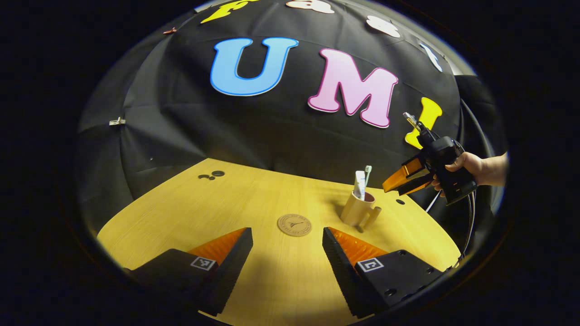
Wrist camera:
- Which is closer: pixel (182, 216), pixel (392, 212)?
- pixel (182, 216)
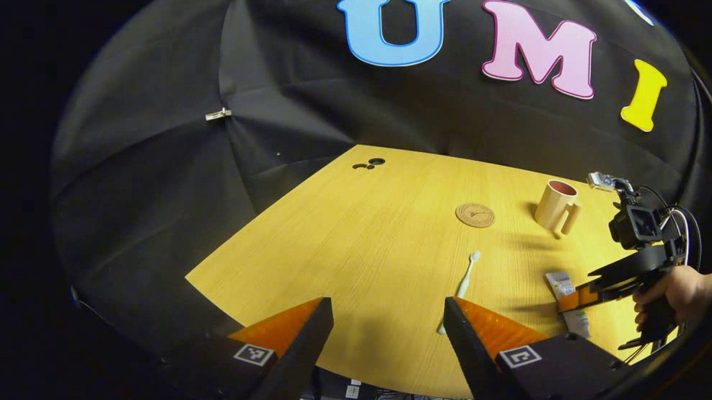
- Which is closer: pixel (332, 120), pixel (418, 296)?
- pixel (418, 296)
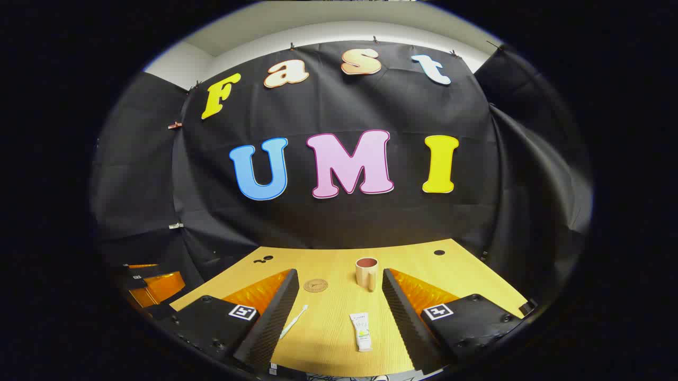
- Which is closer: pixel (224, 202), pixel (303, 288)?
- pixel (303, 288)
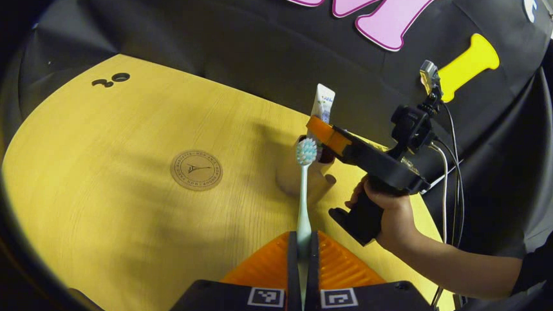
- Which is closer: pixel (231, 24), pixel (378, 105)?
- pixel (231, 24)
